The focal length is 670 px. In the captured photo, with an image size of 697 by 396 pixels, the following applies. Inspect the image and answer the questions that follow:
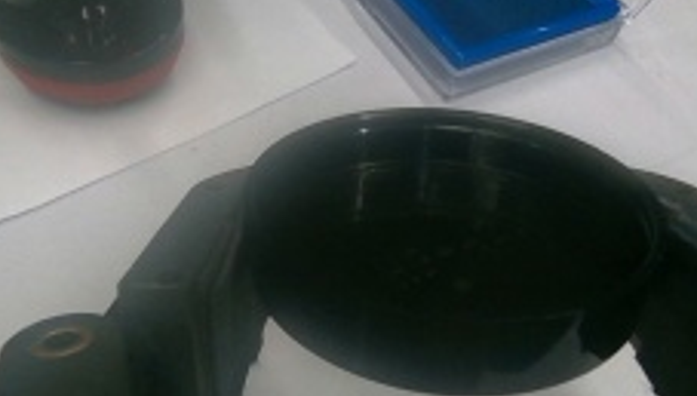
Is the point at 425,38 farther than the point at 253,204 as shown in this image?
Yes

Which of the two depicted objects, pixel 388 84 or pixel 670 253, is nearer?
pixel 670 253

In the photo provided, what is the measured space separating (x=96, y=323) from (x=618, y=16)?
0.760 feet

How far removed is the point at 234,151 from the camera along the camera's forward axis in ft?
0.653

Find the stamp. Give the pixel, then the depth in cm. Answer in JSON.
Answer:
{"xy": [81, 16], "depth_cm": 17.5}

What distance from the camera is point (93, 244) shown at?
0.571 ft

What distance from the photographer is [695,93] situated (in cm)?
25.2

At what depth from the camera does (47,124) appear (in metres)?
0.194

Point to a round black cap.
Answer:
(449, 247)

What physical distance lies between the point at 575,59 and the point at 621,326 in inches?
7.48

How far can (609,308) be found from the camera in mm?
78

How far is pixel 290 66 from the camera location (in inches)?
8.80

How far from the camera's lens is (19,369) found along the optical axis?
65 mm

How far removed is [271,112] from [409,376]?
5.72 inches

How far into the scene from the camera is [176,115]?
203 millimetres

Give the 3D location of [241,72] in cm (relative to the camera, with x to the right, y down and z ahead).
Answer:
(-3.4, -4.1, 21.9)

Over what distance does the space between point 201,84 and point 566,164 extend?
13.4 centimetres

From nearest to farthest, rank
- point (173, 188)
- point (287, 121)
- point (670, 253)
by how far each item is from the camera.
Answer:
point (670, 253)
point (173, 188)
point (287, 121)

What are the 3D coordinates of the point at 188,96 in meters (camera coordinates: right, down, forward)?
(-0.049, -0.031, 0.209)
